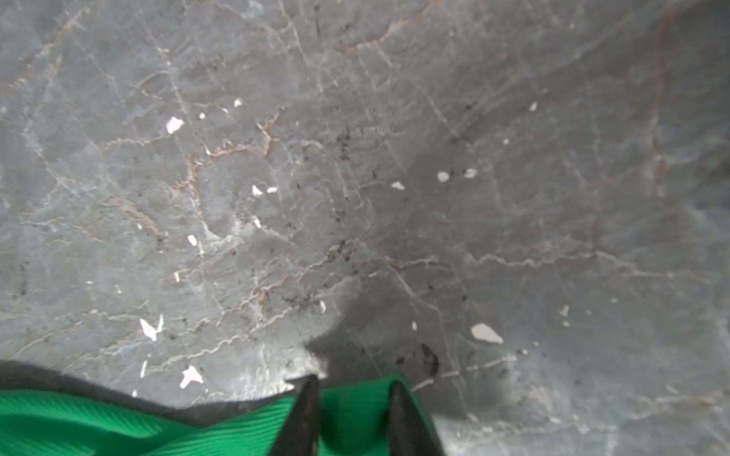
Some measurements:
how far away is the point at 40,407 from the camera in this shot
12.2 cm

